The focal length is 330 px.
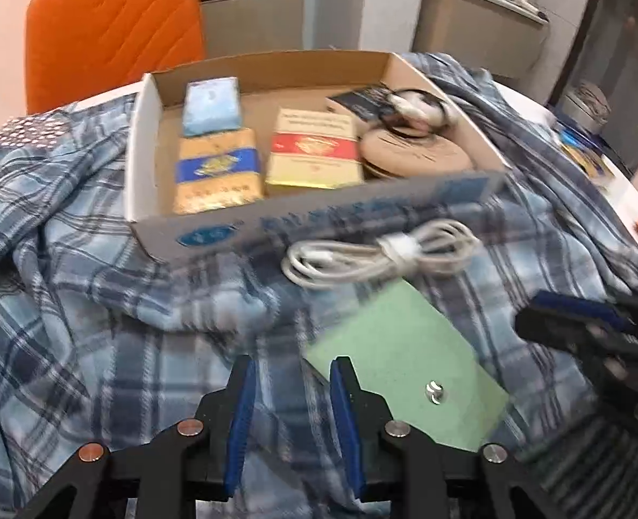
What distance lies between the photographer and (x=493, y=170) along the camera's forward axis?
19.3cm

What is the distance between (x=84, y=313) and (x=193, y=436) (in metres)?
0.126

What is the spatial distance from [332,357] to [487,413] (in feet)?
0.281

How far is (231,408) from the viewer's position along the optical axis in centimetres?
8.2

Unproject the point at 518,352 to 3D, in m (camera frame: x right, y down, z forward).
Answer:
(0.119, 0.052, 0.164)

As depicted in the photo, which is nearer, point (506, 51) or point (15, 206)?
point (15, 206)

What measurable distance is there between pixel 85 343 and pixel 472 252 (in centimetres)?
22.8

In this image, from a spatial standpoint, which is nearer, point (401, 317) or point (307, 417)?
point (307, 417)

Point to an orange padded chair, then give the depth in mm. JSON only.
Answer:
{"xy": [118, 23], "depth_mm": 366}

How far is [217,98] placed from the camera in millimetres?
222

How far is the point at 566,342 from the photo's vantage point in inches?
4.51

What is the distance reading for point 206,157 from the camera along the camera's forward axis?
0.195 meters

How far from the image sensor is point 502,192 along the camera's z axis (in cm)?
23.9

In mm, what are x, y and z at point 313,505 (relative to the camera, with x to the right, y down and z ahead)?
(0, 102, 110)

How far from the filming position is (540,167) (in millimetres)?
244

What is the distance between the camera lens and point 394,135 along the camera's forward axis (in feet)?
0.752

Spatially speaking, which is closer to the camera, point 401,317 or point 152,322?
point 152,322

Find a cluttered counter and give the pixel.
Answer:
(477,1)

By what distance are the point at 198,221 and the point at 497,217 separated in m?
0.188
